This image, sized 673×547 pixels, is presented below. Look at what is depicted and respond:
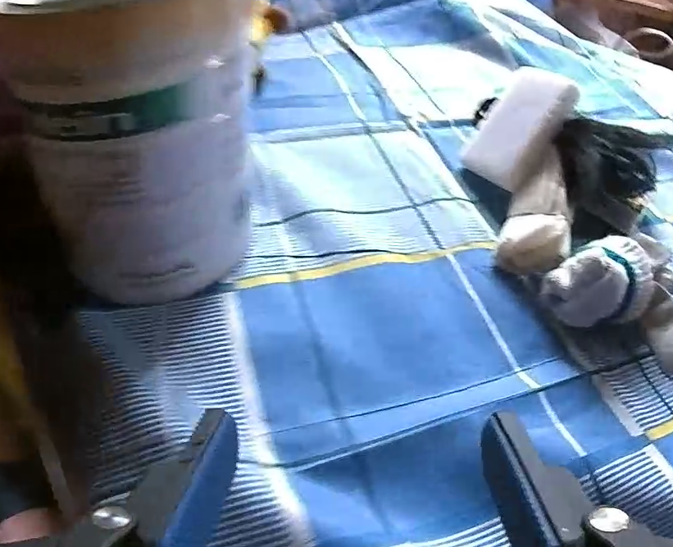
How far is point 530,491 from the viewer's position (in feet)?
0.269

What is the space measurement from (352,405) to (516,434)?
13.6 cm

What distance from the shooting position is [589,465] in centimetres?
20.1

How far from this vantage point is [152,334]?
0.810ft

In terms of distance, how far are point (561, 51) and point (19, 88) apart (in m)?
0.611

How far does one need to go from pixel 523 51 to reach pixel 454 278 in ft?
1.252

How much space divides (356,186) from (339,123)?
0.280 feet

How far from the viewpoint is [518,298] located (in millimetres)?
281

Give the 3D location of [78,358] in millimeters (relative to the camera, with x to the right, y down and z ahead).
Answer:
(-132, 42, 230)

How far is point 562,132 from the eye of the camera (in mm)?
322

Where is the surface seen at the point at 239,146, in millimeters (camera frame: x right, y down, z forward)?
(-48, -63, 243)

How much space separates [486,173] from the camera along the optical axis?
13.58 inches

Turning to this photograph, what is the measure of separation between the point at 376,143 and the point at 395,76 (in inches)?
4.99

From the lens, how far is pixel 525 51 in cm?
52.6

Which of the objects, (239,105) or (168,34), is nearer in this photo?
(168,34)

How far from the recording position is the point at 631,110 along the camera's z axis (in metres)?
0.488

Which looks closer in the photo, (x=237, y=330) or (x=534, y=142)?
(x=237, y=330)

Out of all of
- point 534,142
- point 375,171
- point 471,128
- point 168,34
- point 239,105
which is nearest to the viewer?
point 168,34

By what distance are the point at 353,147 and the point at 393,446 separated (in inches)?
9.40

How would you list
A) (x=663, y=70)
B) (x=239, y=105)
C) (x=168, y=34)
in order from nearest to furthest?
(x=168, y=34), (x=239, y=105), (x=663, y=70)

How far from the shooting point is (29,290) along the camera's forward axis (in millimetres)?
258

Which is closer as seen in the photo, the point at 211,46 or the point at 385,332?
the point at 211,46

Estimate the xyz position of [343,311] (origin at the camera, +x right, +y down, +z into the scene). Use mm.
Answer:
(3, 20, 266)
